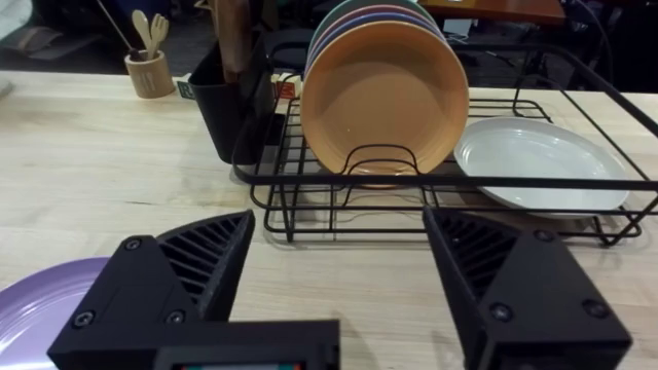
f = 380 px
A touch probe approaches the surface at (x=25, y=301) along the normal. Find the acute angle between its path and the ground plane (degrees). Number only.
37
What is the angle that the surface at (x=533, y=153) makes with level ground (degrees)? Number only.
11
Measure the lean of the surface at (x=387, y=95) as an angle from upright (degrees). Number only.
19
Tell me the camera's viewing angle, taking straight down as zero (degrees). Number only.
49
